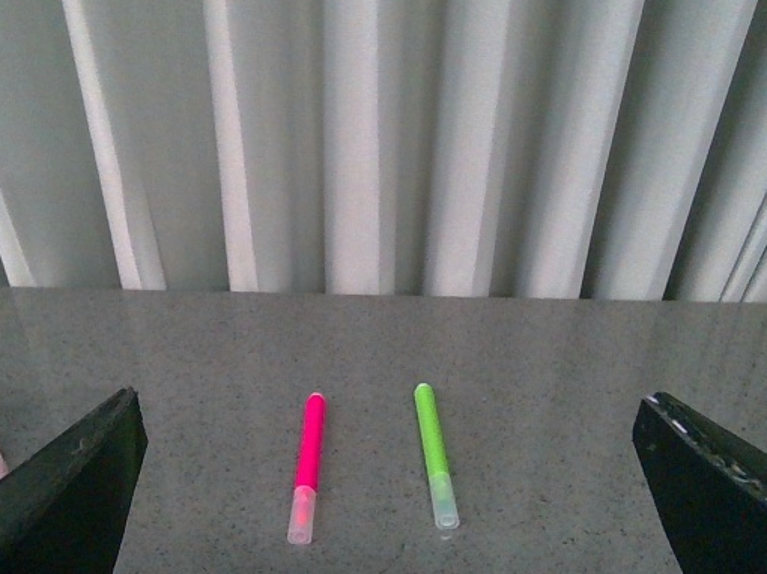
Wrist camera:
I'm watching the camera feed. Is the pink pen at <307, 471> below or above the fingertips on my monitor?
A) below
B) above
A
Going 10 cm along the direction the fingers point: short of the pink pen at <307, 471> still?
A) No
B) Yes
B
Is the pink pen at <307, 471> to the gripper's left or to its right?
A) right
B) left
B
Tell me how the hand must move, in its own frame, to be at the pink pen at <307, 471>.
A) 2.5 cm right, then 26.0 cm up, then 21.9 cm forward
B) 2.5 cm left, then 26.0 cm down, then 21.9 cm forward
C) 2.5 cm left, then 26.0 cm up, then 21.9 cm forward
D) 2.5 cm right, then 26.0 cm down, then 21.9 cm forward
B
